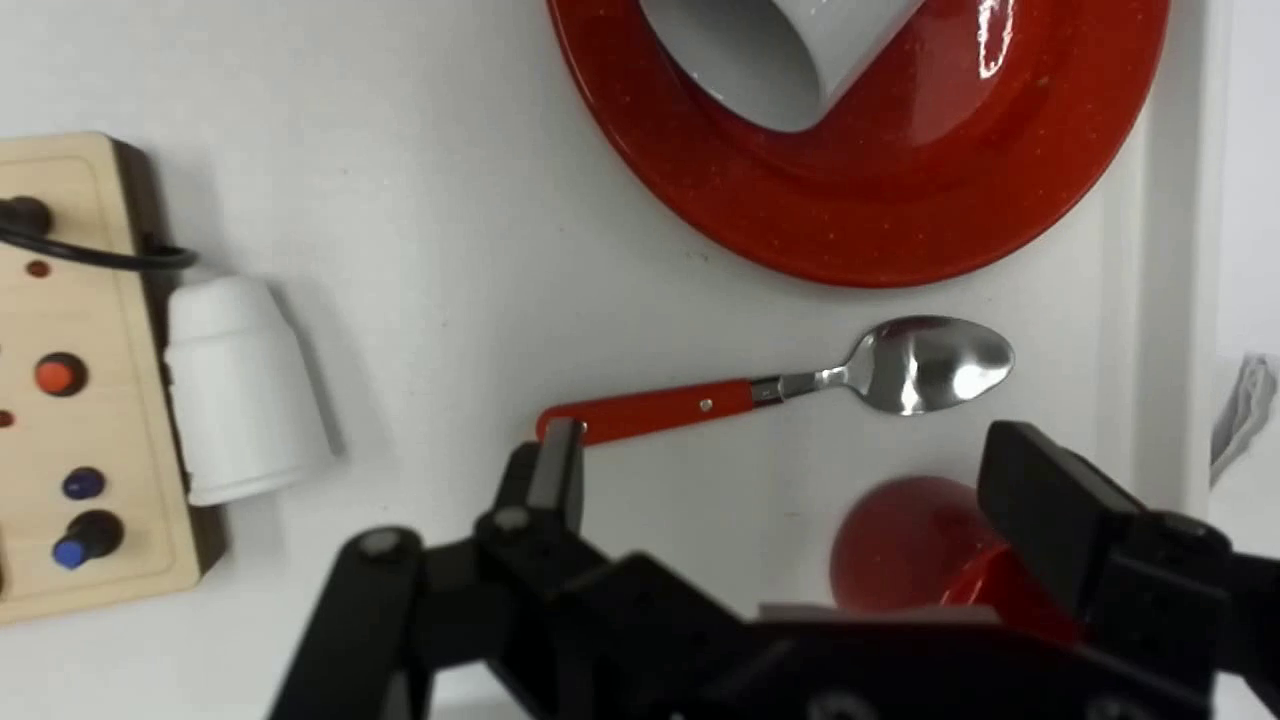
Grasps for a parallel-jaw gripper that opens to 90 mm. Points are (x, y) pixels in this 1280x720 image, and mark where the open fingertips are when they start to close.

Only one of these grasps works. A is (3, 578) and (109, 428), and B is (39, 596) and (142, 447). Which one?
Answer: B

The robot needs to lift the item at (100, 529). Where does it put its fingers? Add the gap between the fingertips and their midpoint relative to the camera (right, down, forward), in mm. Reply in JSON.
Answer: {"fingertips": [[21, 598], [164, 451]], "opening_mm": 64, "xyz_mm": [-177, 52, 238]}

